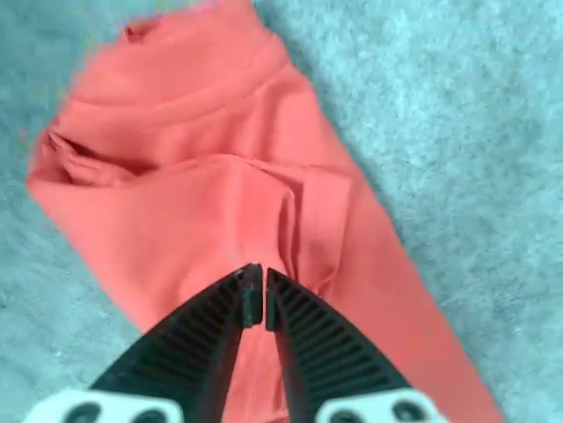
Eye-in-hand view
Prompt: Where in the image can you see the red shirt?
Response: (x=203, y=195)

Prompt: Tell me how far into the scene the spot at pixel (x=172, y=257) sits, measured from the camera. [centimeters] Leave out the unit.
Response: 15.8

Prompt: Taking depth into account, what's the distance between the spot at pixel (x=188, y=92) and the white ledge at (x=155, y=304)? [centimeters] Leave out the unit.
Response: can't see any white ledge

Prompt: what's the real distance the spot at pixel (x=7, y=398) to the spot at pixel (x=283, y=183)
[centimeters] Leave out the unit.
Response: 17.5

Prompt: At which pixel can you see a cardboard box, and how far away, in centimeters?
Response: can't see any cardboard box

